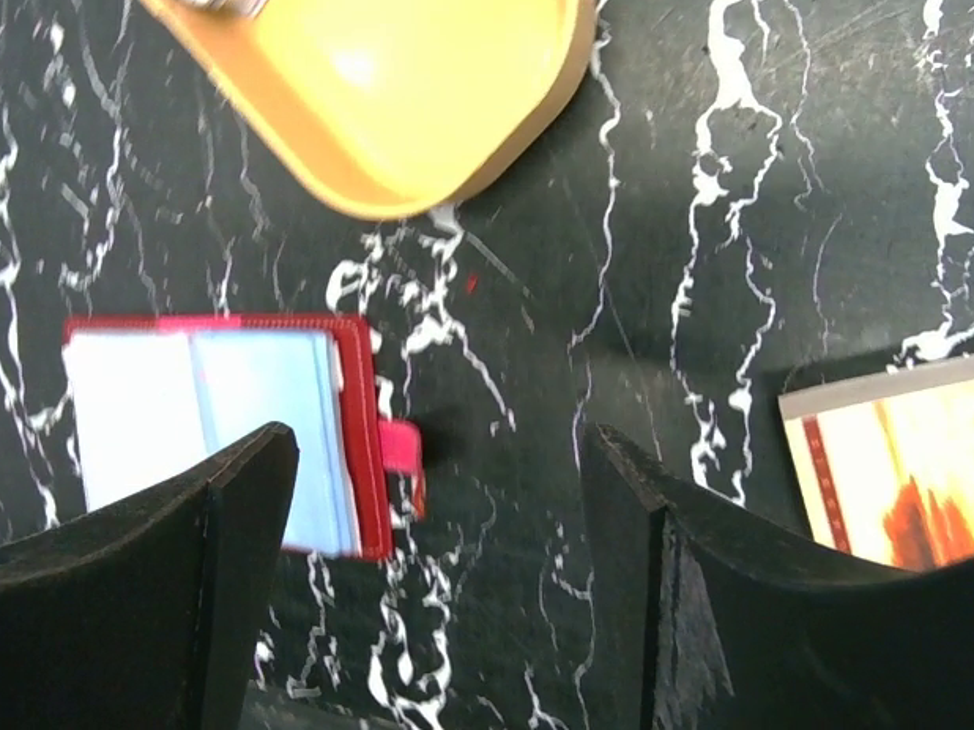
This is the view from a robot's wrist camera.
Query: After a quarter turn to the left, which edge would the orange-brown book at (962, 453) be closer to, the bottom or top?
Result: Top
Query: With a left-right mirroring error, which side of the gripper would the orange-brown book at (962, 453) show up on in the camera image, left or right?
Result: Left
